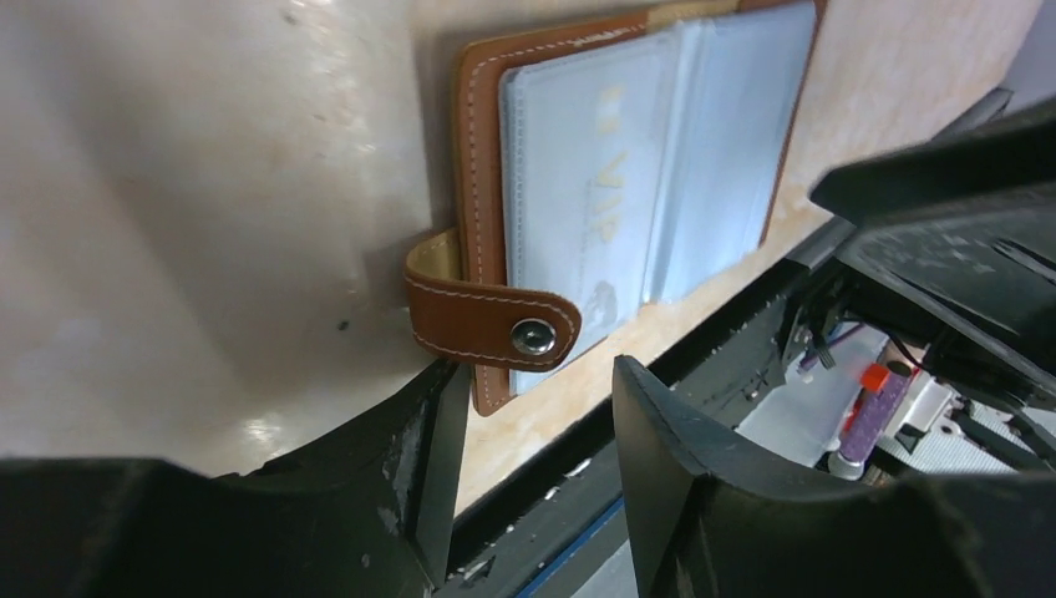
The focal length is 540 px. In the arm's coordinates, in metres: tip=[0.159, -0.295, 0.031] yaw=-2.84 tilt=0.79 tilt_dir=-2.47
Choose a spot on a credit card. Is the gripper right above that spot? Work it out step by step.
Credit card: pixel (585, 187)
Where the gripper would land: (495, 338)
Offset right in the image ≈ 0.022 m
Offset up in the image ≈ 0.045 m
Image right, in the arm's axes = (cos(yaw), sin(yaw)) = (cos(-2.84), sin(-2.84)) = (-0.955, -0.297)
Image up, in the arm's axes = (-sin(yaw), cos(yaw)) = (0.297, -0.955)
Move = offset right × image right + offset up × image up = 0.022 × (-0.955, -0.297) + 0.045 × (0.297, -0.955) = (-0.008, -0.050) m
Target = tip + move = (0.159, -0.295) + (-0.008, -0.050) = (0.151, -0.345) m
Distance to move = √((-0.008)² + (-0.050)²) = 0.051 m
Lined up (within 0.02 m)? 0.051 ≥ 0.02, so no
